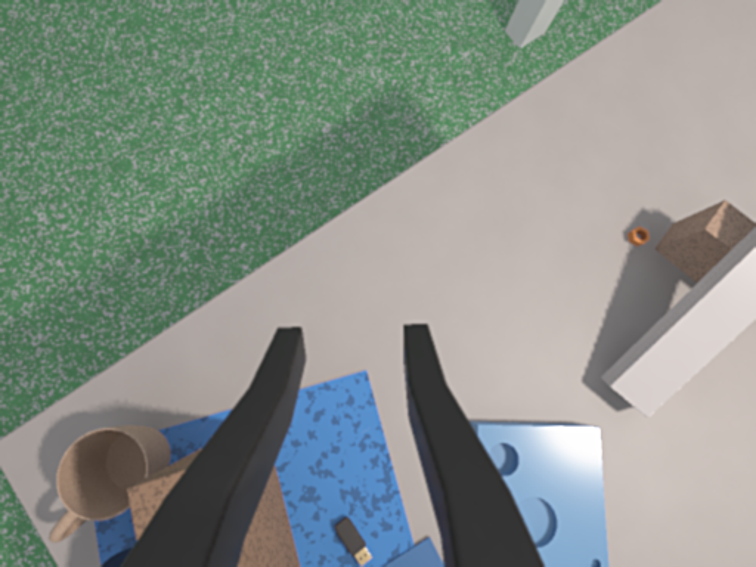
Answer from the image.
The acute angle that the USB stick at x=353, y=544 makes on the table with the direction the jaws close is 56°.
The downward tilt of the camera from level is 77°.
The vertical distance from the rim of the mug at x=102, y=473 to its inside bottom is 6 cm.
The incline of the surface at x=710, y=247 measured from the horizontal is 90°.
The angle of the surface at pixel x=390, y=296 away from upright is 90°.
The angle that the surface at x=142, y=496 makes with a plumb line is 90°.
